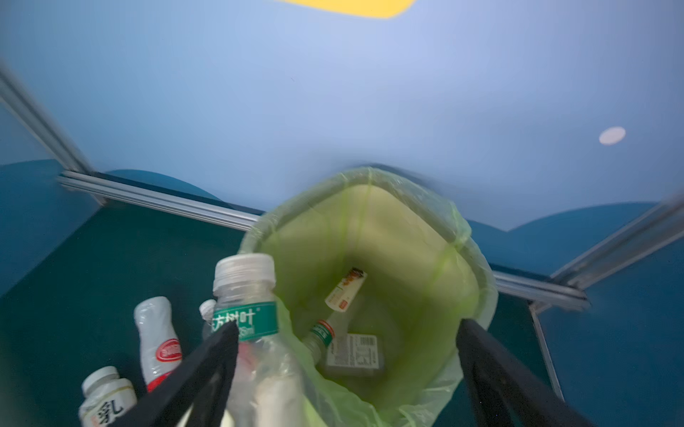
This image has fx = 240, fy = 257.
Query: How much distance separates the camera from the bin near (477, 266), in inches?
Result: Its depth is about 12 inches.
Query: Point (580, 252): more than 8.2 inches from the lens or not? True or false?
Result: true
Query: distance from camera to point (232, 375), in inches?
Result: Roughly 4 inches.
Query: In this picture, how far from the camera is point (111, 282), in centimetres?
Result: I'd say 53 centimetres.
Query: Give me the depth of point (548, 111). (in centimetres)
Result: 31 centimetres.
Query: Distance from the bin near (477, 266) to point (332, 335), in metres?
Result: About 0.27 metres.
